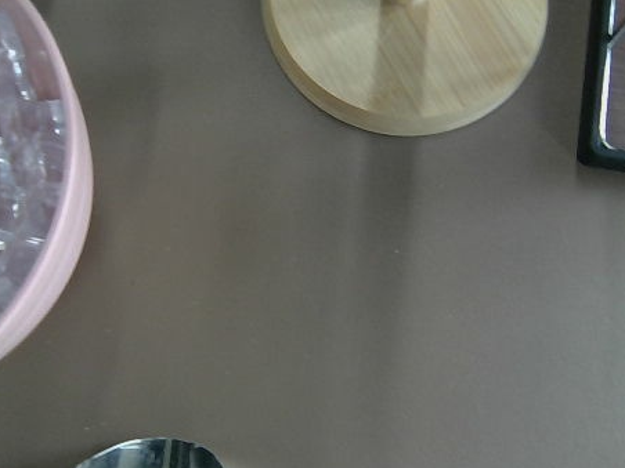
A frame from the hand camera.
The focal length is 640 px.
> Judging from the image, how far is point (357, 39) from point (255, 112)?
A) 138mm
B) 65mm
C) 293mm
B
> what depth is point (380, 21) at
A) 336mm
B) 630mm
C) 179mm
D) 95mm
A
> At what distance from the camera does point (357, 39) appear?
A) 187mm
B) 334mm
C) 598mm
B
> I'm wondering how far point (624, 235) is from point (378, 410).
A) 151mm
B) 84mm
A
> how far away is point (255, 112) from the camera in this shot
A) 337mm
B) 193mm
A
